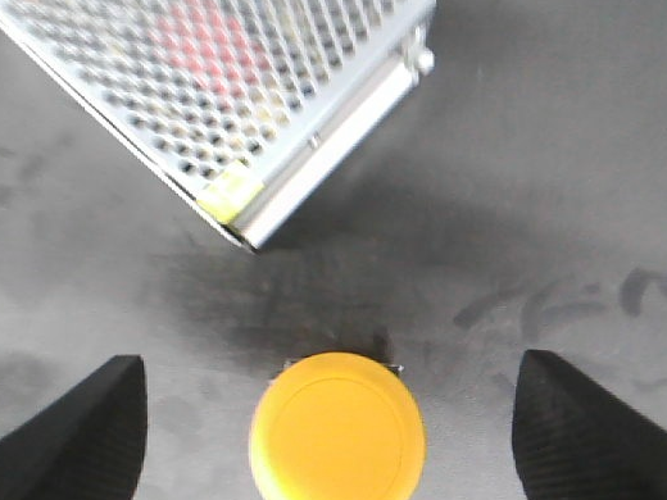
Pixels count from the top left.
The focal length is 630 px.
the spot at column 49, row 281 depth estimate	228mm.
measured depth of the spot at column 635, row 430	89mm.
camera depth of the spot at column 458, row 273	224mm.
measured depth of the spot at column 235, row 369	222mm.
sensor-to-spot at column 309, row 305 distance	224mm.
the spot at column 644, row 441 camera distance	85mm.
